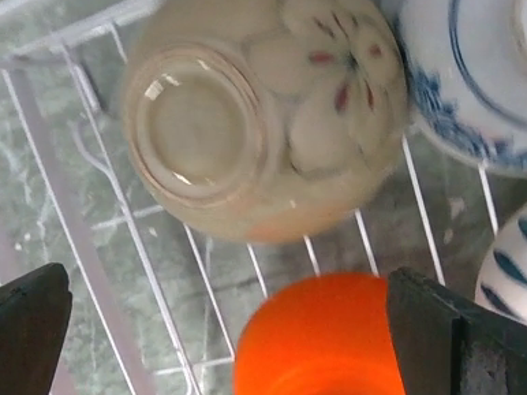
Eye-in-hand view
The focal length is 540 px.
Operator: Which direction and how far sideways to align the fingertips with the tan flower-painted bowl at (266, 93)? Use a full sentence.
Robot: Measured sideways from the fingers, the position of the tan flower-painted bowl is 9 mm to the right.
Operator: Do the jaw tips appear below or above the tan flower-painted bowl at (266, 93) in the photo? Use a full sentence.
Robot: The jaw tips appear below the tan flower-painted bowl at (266, 93) in the photo.
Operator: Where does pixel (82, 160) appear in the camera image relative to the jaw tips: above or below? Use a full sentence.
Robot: Pixel (82, 160) appears above the jaw tips in the camera image.
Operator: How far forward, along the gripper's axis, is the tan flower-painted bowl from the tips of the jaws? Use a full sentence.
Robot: For the fingertips to be even with the tan flower-painted bowl, the arm must advance 46 mm.
